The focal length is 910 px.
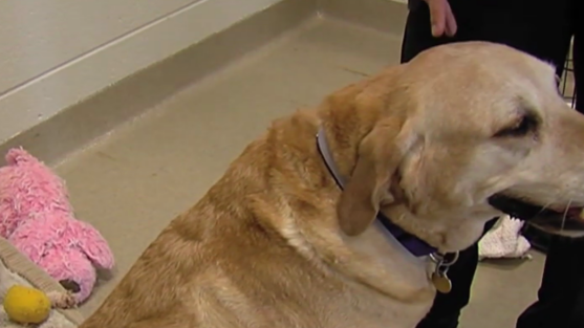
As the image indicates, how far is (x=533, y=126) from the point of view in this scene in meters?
1.34

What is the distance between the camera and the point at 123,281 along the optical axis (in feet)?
4.79

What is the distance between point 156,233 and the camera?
8.44 ft

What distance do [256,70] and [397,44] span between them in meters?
0.57

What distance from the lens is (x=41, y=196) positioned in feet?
8.19

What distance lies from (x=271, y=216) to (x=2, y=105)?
156 cm

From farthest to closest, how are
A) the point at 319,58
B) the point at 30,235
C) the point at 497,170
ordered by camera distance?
the point at 319,58 > the point at 30,235 > the point at 497,170

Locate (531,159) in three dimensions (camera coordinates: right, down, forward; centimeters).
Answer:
(34, -1, 135)

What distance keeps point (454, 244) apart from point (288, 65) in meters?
2.13

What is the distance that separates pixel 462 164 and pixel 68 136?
188 centimetres

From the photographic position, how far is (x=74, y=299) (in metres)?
2.20

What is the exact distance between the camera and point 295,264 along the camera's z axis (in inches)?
54.6

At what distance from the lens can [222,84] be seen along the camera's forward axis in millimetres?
3382

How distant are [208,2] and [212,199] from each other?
6.47 feet

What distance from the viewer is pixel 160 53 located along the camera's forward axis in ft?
10.5

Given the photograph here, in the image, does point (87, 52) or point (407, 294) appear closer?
point (407, 294)

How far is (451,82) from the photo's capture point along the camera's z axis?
1330mm

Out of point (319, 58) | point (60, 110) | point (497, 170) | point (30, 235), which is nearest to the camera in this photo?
point (497, 170)

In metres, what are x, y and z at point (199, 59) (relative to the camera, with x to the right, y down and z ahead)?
(-0.34, -0.38, 3.36)

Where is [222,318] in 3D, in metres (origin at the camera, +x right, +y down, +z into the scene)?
(-0.10, 0.23, 1.36)

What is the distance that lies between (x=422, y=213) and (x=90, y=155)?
1786mm

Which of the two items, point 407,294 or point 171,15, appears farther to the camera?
point 171,15

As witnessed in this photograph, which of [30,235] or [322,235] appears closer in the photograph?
[322,235]
